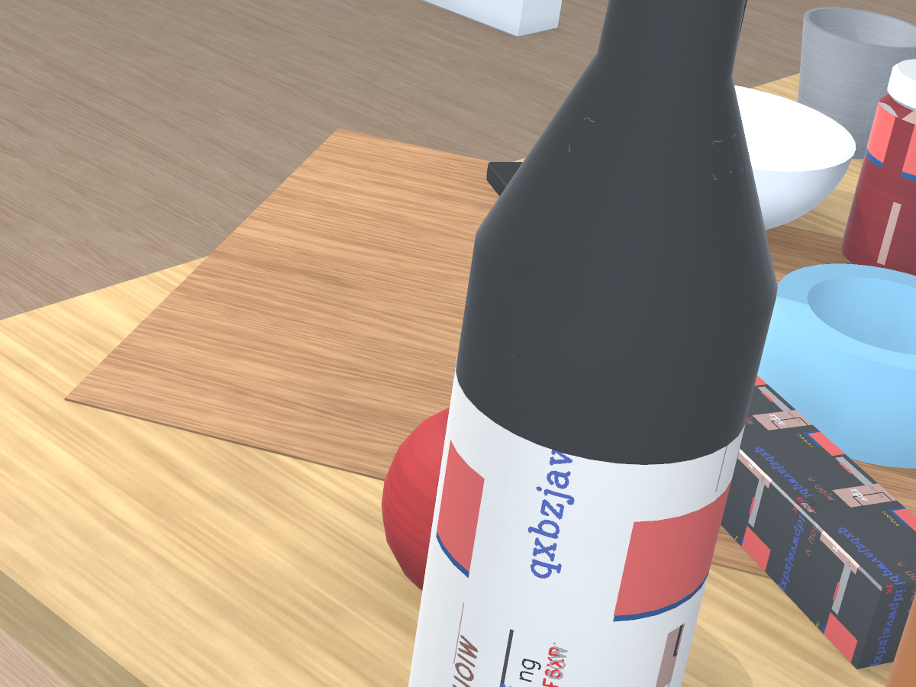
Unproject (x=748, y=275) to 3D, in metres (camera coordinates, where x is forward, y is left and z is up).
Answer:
(0.384, -0.068, 0.016)

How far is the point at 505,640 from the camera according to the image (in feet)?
1.376

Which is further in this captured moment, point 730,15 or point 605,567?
point 605,567

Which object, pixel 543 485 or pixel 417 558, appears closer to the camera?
pixel 543 485

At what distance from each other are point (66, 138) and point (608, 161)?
2575 mm

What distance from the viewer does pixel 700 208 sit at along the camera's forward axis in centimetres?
37.4

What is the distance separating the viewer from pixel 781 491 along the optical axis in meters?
0.609

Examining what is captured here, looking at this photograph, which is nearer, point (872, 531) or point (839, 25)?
point (872, 531)

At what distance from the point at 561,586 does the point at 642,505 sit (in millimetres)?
30

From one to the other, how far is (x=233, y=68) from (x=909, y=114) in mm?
2552

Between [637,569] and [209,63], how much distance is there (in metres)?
2.976

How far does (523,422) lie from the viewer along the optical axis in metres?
0.393

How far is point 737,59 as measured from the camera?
12.379ft

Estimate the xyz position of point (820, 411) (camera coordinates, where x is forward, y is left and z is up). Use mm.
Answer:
(708, -157, -29)

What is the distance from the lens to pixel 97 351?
70.8cm

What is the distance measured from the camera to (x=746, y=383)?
399 mm

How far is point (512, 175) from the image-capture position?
922 mm
